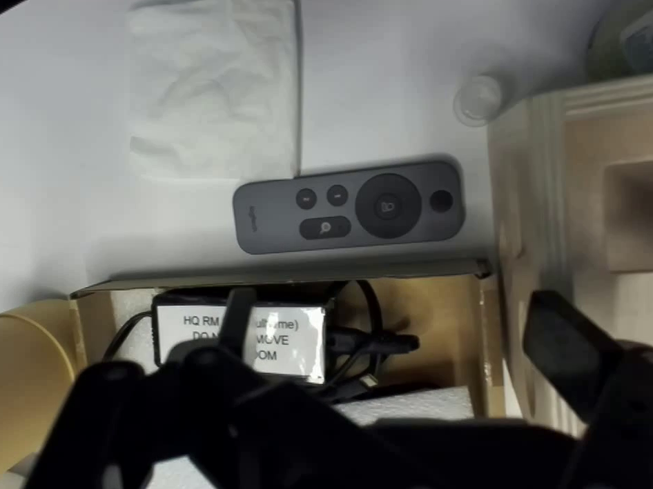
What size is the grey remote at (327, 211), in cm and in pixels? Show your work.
Actual size ≈ 14.1 cm
Endpoints: (234, 221), (461, 197)
Apparent size = √((461 - 234)² + (221 - 197)²) = 228 px
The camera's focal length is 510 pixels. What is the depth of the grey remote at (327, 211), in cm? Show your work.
Depth = focal length × actual size / apparent size = 510 × 14.1 / 228 = 31.5 cm
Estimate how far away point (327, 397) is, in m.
0.30
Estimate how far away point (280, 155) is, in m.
0.32
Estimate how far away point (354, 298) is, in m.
0.31
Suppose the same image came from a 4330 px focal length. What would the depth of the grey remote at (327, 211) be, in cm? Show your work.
Depth = focal length × actual size / apparent size = 4330 × 14.1 / 228 = 267.8 cm
